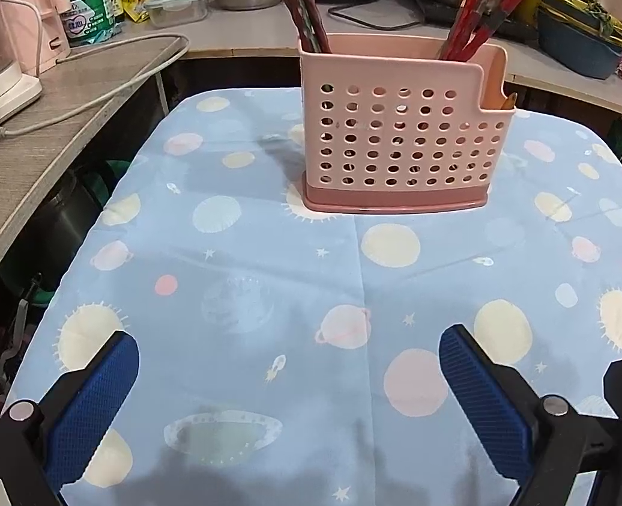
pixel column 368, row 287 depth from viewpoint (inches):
11.1
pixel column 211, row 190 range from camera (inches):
13.8
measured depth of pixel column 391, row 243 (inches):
12.2
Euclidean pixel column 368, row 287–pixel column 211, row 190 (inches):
7.2
